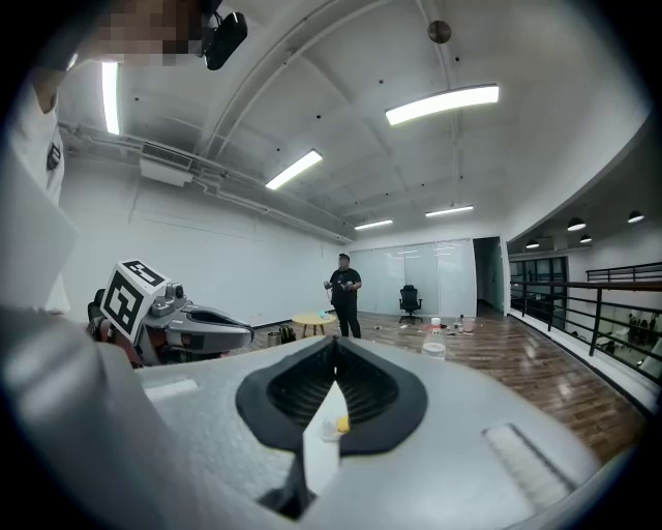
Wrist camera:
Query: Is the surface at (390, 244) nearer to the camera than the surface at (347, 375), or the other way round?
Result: surface at (347, 375)
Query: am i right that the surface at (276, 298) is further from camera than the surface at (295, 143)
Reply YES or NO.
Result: YES
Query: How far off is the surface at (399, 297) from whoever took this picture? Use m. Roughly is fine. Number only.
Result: 4.9
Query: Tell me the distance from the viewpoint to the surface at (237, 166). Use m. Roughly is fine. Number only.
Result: 2.8
